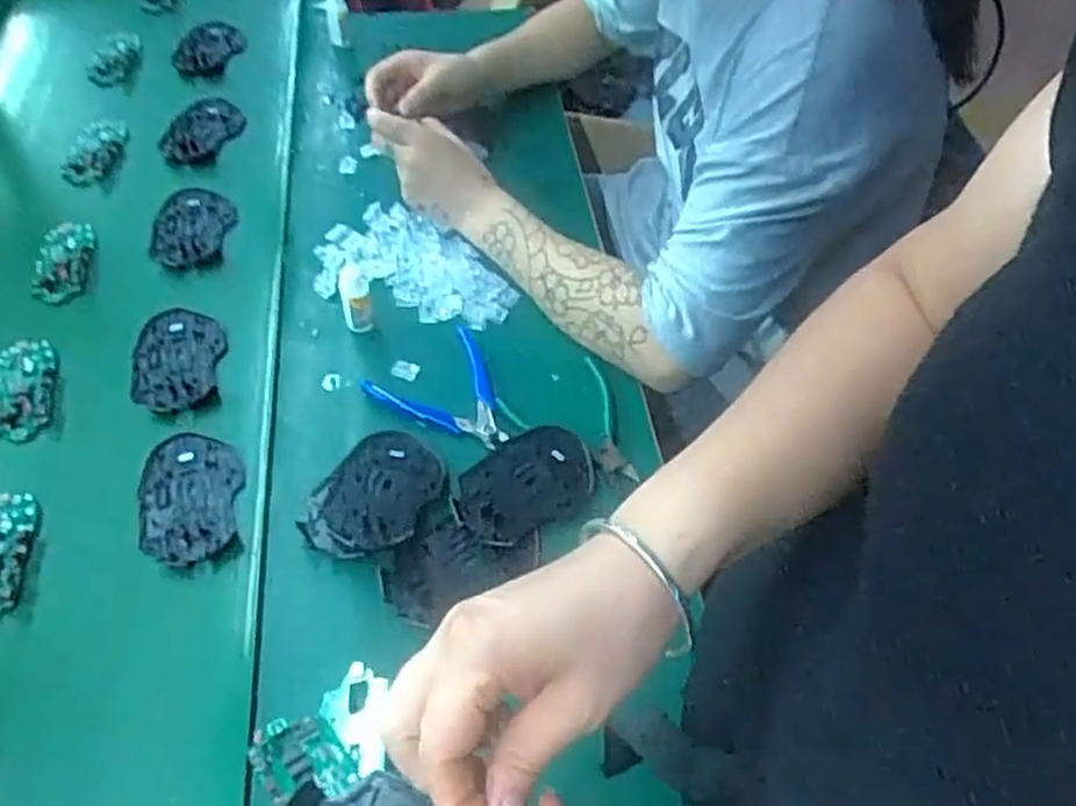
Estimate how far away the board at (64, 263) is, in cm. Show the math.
Edges: (74, 222), (53, 305)
Real size ~ 7.9 cm
Apparent size = sqrt((74 - 53)**2 + (305 - 222)**2) = 86 px
Focal length ~ 800 px
Distance = focal length * real size / apparent size = 800 * 7.9 / 86 = 73.5 cm
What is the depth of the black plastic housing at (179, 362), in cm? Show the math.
Edges: (178, 307), (178, 414)
Real size ~ 8.9 cm
Apparent size = 414 - 307 = 107 px
Distance = focal length * real size / apparent size = 800 * 8.9 / 107 = 66.5 cm
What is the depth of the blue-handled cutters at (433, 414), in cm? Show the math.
Edges: (370, 398), (475, 340)
Real size ~ 9.6 cm
Apparent size = sqrt((475 - 370)**2 + (398 - 340)**2) = 120 px
Distance = focal length * real size / apparent size = 800 * 9.6 / 120 = 64.0 cm
